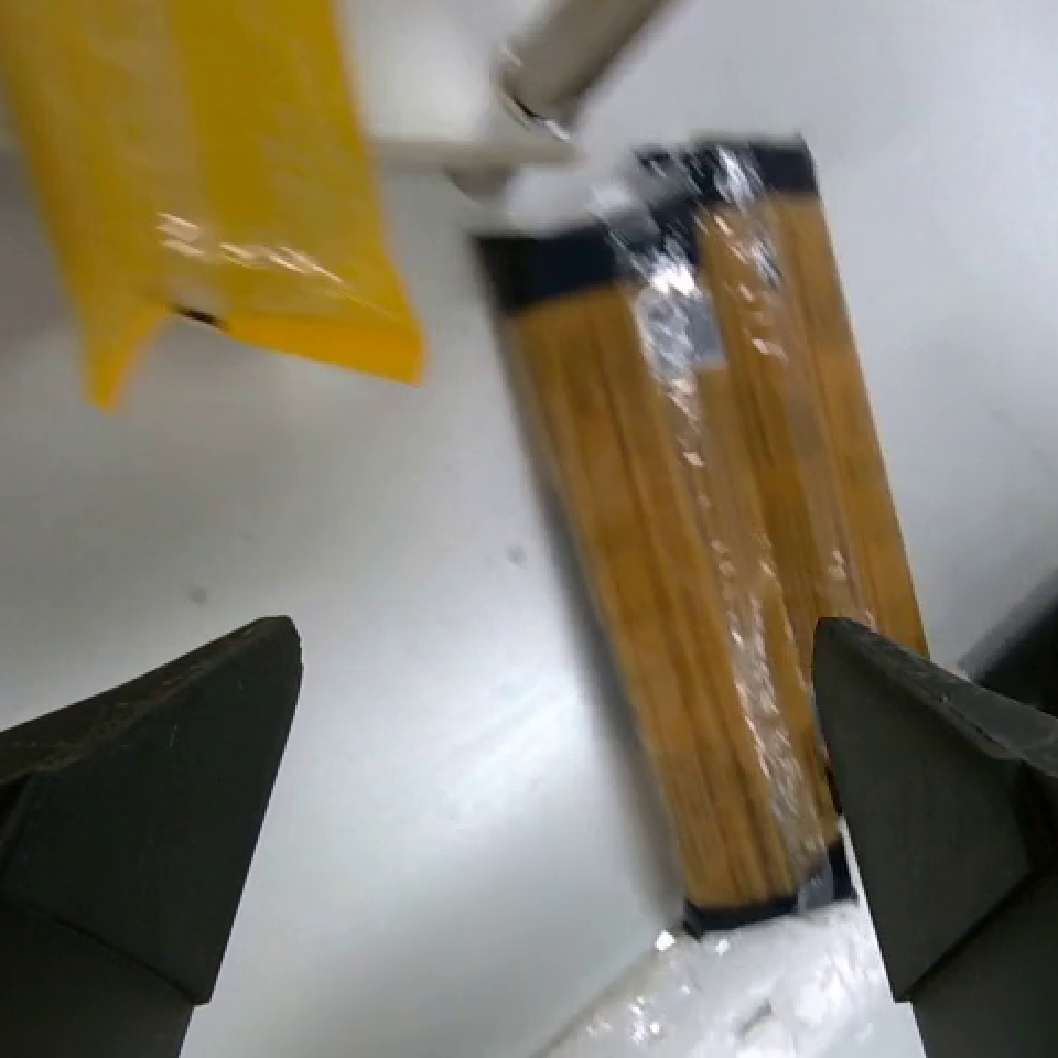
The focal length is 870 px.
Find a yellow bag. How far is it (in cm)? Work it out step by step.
Pixel: (203, 177)
Opposite edges: (48, 229), (368, 146)
Size in the image = sqrt((368 - 48)^2 + (229 - 146)^2) = 331 px
True size: about 7.8 cm
Distance = focal length * true size / size in the image = 870 * 7.8 / 331 = 20.5 cm
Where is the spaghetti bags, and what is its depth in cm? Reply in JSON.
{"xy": [688, 508], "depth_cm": 30.8}
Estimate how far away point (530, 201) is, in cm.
32.6
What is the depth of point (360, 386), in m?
0.300
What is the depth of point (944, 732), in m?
0.095
